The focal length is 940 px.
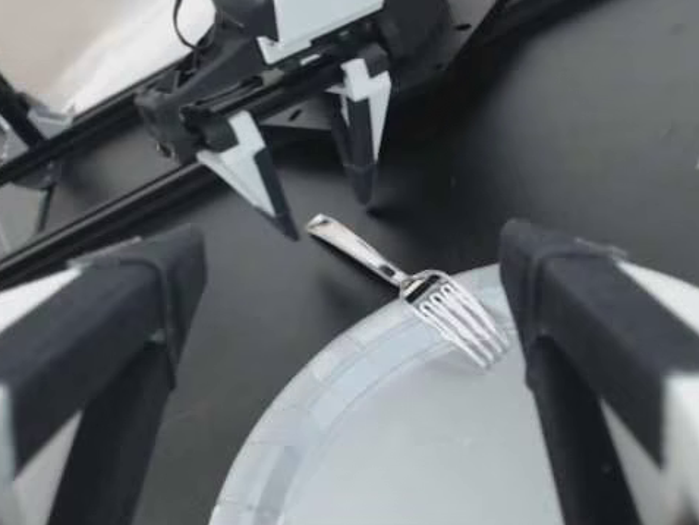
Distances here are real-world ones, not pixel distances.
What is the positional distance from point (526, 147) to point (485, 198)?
42 millimetres

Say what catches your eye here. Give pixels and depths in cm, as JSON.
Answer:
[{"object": "fork", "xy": [419, 285], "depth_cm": 47.9}, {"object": "plate", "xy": [346, 470], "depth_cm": 43.4}]

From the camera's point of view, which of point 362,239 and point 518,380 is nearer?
point 518,380

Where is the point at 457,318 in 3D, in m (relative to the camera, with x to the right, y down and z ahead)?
(0.052, 0.027, 0.454)

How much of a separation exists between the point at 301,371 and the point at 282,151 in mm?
239

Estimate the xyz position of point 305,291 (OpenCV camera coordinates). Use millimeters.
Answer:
(-26, 17, 548)

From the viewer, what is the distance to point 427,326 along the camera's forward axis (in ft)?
1.520

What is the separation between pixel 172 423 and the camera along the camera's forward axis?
0.524 m

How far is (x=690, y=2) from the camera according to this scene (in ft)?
1.844

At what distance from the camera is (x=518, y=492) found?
0.385 m

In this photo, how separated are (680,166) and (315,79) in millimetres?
192

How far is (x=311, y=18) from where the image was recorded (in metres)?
0.424

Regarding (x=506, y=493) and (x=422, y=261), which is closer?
(x=506, y=493)

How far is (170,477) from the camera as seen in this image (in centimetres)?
49.5

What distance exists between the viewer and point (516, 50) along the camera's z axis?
614mm

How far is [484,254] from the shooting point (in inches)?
19.60

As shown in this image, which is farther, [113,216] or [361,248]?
[113,216]

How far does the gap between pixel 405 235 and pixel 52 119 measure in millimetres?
442
